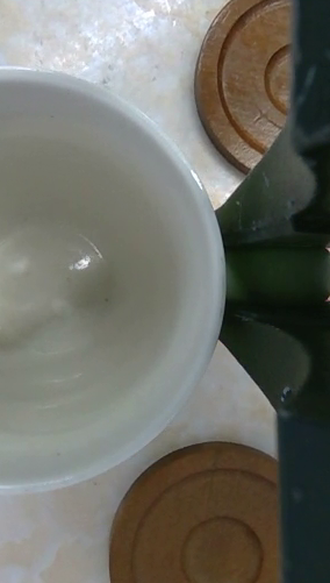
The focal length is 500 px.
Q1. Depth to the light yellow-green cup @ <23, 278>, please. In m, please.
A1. Somewhere near 0.130 m.

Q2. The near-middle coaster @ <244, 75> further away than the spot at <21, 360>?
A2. Yes.

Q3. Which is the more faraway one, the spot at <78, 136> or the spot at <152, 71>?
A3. The more distant is the spot at <152, 71>.

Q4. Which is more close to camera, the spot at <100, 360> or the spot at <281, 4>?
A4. The spot at <100, 360>, it seems.

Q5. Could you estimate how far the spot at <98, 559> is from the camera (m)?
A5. Around 0.254 m.

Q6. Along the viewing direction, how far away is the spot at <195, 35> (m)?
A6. That's 0.258 m.

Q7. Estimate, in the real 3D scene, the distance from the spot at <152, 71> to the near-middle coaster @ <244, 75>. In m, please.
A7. About 0.047 m apart.

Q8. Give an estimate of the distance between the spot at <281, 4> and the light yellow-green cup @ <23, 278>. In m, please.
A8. About 0.214 m apart.

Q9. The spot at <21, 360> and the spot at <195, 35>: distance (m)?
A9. About 0.208 m.

